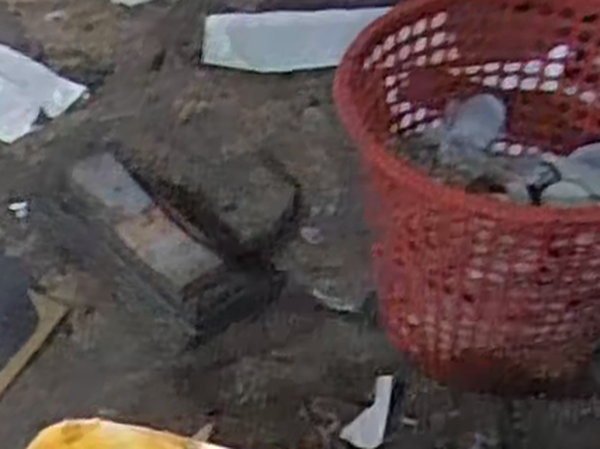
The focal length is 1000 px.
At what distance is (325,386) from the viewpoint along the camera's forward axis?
2.763 feet

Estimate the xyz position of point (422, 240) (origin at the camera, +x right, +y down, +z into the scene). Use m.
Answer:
(0.085, 0.012, 0.734)

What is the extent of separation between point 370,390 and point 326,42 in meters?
0.489

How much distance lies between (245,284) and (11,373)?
0.217 metres

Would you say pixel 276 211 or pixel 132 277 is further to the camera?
pixel 276 211

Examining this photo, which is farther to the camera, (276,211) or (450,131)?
(276,211)

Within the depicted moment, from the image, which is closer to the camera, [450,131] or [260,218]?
[450,131]

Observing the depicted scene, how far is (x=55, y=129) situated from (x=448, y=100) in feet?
1.504

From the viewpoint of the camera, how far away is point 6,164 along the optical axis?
104.4 cm

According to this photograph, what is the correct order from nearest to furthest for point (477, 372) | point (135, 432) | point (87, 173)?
point (135, 432) < point (477, 372) < point (87, 173)

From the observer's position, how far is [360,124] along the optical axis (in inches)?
33.34

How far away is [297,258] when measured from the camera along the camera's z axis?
942 mm

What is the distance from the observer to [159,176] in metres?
1.008

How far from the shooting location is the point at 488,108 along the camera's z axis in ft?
2.745

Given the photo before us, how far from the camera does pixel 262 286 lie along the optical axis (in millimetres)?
881

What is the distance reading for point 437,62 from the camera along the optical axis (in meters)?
0.828

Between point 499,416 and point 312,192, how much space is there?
0.307m

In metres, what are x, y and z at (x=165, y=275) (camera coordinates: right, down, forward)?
(-0.115, 0.044, 0.848)

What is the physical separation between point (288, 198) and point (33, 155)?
11.19 inches

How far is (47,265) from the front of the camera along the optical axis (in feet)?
2.977

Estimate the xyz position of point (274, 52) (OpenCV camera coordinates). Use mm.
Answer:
(-31, -199, 1175)

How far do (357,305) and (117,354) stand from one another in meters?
0.214

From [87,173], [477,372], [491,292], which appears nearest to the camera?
[491,292]
